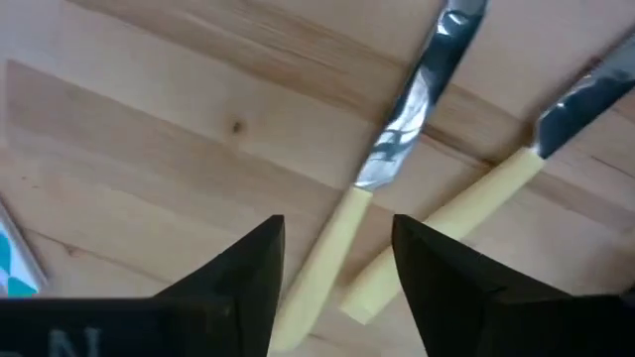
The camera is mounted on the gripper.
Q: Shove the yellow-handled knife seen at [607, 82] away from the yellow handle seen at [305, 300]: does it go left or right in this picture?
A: right
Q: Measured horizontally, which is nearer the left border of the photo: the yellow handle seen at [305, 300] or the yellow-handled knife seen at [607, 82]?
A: the yellow handle
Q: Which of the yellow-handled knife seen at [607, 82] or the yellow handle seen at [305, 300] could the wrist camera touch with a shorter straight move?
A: the yellow-handled knife
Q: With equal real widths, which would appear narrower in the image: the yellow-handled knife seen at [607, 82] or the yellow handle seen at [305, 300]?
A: the yellow handle
